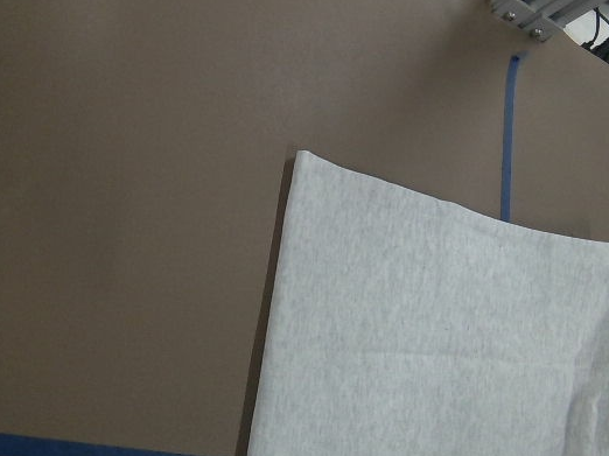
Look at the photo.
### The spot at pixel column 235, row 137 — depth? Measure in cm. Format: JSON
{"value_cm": 31.9}

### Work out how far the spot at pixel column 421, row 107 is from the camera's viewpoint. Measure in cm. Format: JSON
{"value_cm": 40.0}

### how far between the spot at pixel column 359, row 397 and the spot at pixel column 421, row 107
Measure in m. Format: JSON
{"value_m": 0.211}

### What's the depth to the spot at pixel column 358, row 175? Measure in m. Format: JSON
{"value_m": 0.355}

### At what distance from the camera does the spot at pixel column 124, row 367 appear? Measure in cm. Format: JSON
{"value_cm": 26.1}

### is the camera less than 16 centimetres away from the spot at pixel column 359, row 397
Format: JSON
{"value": false}

